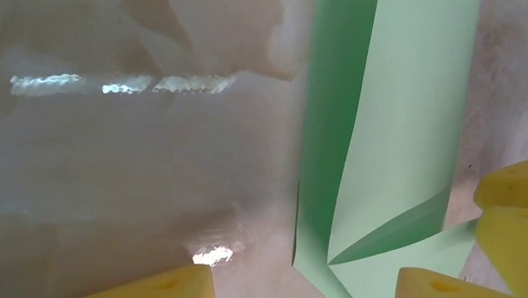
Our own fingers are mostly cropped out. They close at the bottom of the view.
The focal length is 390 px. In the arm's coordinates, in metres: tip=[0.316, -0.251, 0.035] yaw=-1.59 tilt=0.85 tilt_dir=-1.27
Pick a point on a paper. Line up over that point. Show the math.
Paper: at (396, 24)
Spot straight below the gripper: (251, 255)
Error right in the image: about 0.063 m
Error up in the image: about 0.064 m
Image right, in the arm's axes = (cos(yaw), sin(yaw)) = (cos(-1.59), sin(-1.59)) = (-0.019, -1.000)
Image up, in the arm's axes = (-sin(yaw), cos(yaw)) = (1.000, -0.019)
Move = error right * image right + error up * image up = 0.063 * (-0.019, -1.000) + 0.064 * (1.000, -0.019) = (0.063, -0.064) m
New position = tip + move = (0.316, -0.251) + (0.063, -0.064) = (0.379, -0.315) m
Length of the move = sqrt(0.063^2 + (-0.064)^2) = 0.090 m
Lined up to begin with (within 0.02 m)? 0.090 >= 0.02, so no
